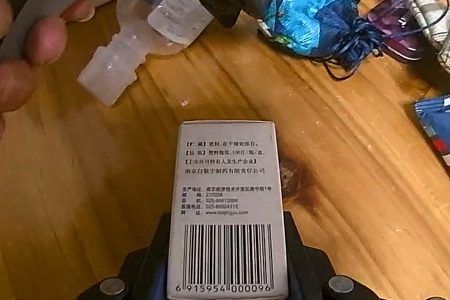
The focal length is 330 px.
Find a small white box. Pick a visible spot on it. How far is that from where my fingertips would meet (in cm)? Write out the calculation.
Where the fingertips would meet: pixel (231, 226), depth: about 12.9 cm
Small white box: pixel (227, 214), depth: about 9.4 cm
Forward = object depth - fingertip depth = 9.4 - 12.9 = -3.5 cm
Right of the fingertips: about -0.1 cm
Down from the fingertips: about -1.3 cm
Distance = sqrt(forward^2 + right^2 + down^2) = sqrt((-3.5)^2 + (-0.1)^2 + (-1.3)^2) = 3.7 cm
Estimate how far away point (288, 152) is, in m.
0.164
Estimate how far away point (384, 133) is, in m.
0.166
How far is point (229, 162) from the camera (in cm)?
10.3
